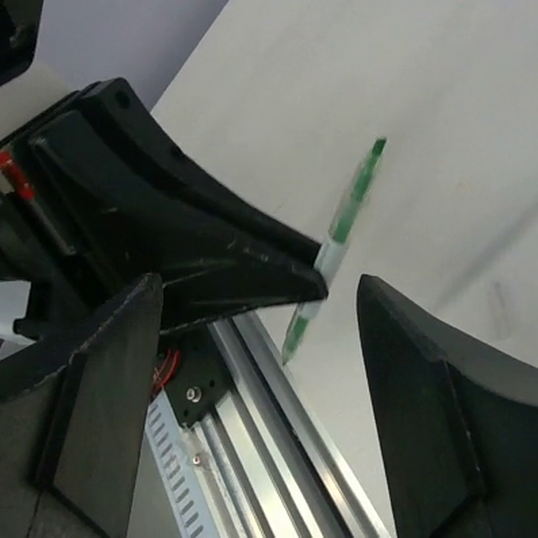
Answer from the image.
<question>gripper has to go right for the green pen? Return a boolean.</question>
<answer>True</answer>
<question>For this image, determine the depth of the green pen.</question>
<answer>20 cm</answer>
